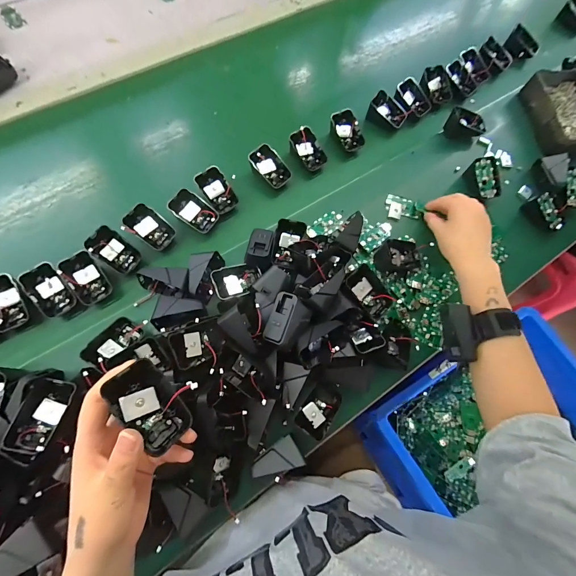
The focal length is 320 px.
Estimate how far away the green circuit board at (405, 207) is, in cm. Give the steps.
Edge pixels: (384, 201), (425, 210)
Real size ≈ 7.0 cm
Size in pixels = √((425 - 384)² + (210 - 201)²) = 42 px
Depth = focal length × real size / size in pixels = 320 × 7.0 / 42 = 53.3 cm
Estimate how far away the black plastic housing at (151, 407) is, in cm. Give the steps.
Edge pixels: (118, 373), (178, 441)
Real size ≈ 7.5 cm
Size in pixels = √((178 - 118)² + (441 - 373)²) = 91 px
Depth = focal length × real size / size in pixels = 320 × 7.5 / 91 = 26.4 cm
